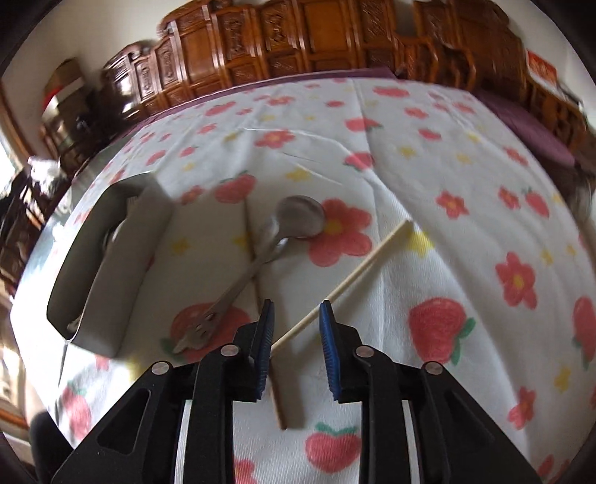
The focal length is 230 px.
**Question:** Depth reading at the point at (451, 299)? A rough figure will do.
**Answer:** It's about 0.14 m away.

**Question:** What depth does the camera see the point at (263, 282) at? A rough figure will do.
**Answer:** 0.17 m, roughly.

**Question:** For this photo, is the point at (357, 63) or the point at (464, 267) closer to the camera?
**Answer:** The point at (464, 267), by the look of it.

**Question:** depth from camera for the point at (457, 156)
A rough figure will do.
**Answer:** Maybe 0.22 m.

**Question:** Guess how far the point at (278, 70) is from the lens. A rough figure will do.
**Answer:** Looks like 0.90 m.

